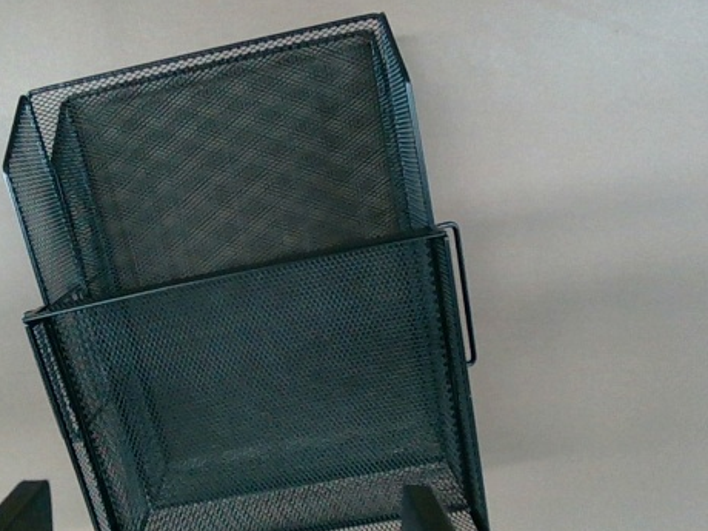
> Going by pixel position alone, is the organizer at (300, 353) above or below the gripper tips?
Above.
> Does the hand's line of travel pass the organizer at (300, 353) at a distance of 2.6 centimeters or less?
no
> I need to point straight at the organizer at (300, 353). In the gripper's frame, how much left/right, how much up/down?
3.8 centimeters right, 3.8 centimeters down.
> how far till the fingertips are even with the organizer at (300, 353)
33.2 centimeters forward.
